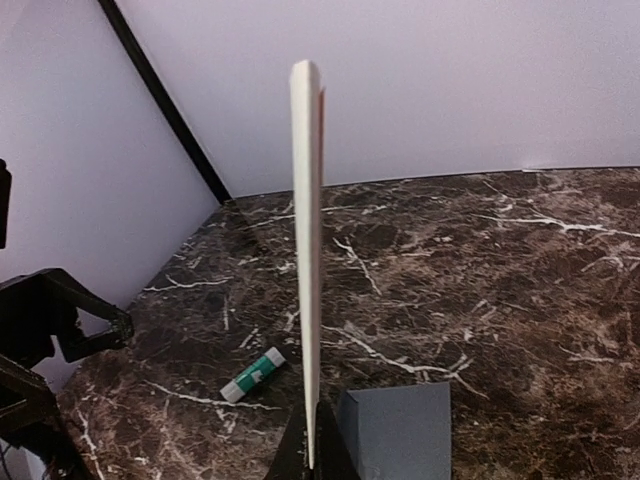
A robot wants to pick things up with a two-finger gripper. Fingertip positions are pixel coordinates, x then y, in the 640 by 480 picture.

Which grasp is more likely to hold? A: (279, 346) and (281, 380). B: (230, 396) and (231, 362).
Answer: A

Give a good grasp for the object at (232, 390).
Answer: [[254, 358], [268, 396]]

